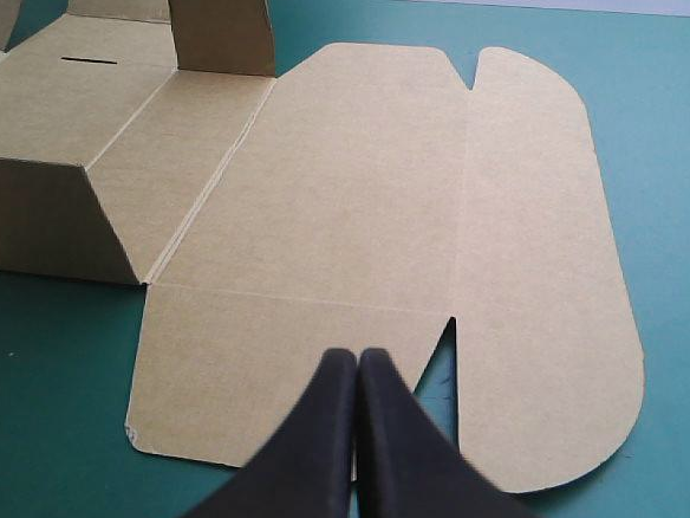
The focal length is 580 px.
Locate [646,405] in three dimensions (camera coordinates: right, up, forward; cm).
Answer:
(15.0, -7.3, 29.5)

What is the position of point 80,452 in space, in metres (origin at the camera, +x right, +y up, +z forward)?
(-0.122, -0.089, 0.277)

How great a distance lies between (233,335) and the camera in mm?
324

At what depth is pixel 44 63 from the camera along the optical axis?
0.56 metres

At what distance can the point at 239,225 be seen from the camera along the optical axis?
393 millimetres

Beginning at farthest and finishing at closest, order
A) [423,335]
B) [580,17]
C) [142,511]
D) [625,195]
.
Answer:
[580,17] > [625,195] > [423,335] > [142,511]

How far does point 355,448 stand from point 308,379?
0.20 metres

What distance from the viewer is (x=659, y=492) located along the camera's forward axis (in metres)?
0.26

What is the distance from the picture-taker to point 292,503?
0.226 ft

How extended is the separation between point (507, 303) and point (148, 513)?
0.21m

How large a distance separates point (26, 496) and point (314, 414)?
23.0 centimetres

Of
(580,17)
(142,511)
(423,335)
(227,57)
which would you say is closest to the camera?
(142,511)

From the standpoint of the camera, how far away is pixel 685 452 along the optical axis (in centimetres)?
27.7

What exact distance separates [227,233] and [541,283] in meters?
0.20

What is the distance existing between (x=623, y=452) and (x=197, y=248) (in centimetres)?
26.2

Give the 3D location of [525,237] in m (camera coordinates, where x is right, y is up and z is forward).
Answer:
(0.119, 0.015, 0.385)

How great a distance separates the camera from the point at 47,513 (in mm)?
256

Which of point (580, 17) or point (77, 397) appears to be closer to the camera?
point (77, 397)

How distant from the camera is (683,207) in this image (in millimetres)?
409

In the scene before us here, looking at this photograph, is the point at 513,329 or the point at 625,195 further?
the point at 625,195

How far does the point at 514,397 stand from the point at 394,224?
0.479 feet

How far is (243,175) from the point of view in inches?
17.09

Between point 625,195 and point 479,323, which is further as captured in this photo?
point 625,195
